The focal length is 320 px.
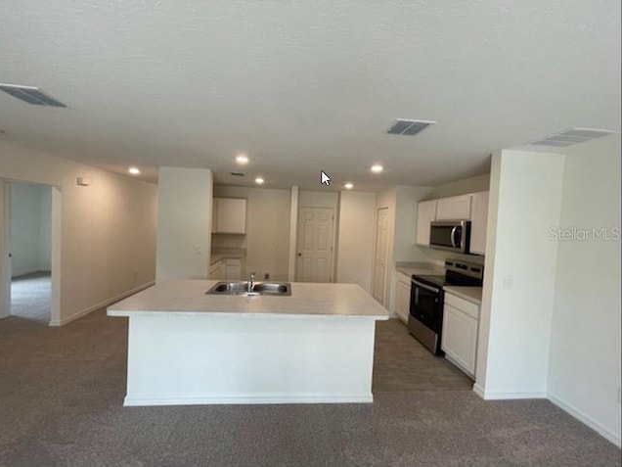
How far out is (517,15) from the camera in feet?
3.70

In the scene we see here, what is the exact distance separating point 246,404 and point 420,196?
4046 mm

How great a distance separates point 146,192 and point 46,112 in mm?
4248

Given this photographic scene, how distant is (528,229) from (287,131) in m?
2.23

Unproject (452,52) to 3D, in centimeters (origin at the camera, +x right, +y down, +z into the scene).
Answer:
(60, -77, 135)

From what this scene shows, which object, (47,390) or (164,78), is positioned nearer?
(164,78)

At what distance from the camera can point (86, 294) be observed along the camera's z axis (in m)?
4.67

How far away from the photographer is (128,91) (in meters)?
1.85

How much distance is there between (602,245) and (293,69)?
4.47 feet

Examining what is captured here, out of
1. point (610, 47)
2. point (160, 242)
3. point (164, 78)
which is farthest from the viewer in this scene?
point (160, 242)

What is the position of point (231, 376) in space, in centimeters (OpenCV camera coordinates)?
(-66, 119, 264)

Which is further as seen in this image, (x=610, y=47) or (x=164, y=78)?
(x=164, y=78)

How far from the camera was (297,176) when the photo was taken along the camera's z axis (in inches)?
190

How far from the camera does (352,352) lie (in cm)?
273

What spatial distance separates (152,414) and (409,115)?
2853 millimetres

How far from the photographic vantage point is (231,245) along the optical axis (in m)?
6.49

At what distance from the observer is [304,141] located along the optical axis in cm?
276

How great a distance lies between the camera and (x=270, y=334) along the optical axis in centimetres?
268

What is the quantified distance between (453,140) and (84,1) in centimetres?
242

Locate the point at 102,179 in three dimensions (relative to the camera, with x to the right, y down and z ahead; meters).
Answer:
(-3.20, -0.82, 4.86)

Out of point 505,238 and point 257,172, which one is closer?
point 505,238

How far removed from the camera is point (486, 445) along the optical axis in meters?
2.23

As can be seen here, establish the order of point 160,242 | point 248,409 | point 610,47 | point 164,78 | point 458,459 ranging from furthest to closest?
point 160,242 > point 248,409 > point 458,459 > point 164,78 > point 610,47
